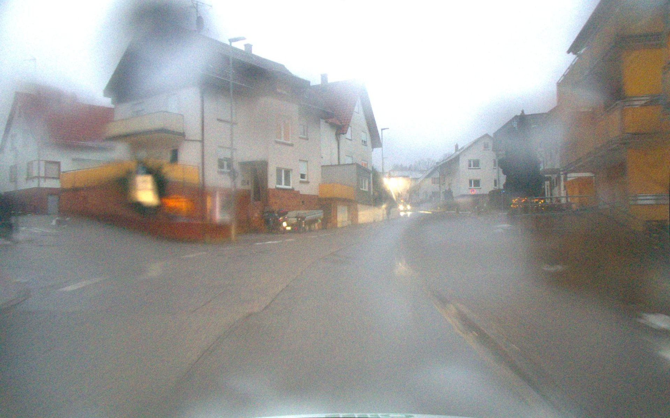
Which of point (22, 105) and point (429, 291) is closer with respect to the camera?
point (429, 291)

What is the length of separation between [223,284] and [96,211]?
71.7ft

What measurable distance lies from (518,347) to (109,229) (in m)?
22.6

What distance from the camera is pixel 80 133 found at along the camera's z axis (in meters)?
49.4

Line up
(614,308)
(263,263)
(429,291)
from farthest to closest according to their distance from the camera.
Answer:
(263,263), (429,291), (614,308)

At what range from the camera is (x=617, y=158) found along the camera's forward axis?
69.7 feet

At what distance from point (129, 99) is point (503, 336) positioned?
3222 centimetres

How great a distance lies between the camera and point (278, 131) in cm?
3423

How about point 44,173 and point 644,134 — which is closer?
point 644,134

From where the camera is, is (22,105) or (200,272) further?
(22,105)

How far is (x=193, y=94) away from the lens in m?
30.9

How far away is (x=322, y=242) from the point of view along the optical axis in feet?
68.8

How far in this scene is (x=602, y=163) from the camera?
2283 cm

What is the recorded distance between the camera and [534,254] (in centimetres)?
1322

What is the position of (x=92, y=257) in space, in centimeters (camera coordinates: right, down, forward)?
(-657, 130, 1491)

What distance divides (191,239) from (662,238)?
51.6ft

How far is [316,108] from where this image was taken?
38196mm

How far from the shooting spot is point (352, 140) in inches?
2107

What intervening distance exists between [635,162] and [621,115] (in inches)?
54.6

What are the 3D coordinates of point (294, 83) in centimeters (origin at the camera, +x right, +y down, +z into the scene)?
(-279, -714, 3446)

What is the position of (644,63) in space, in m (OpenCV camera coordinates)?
(9.08, -4.05, 16.82)

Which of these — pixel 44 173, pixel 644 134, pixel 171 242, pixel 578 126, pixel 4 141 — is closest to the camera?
pixel 644 134

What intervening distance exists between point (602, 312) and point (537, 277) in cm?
324
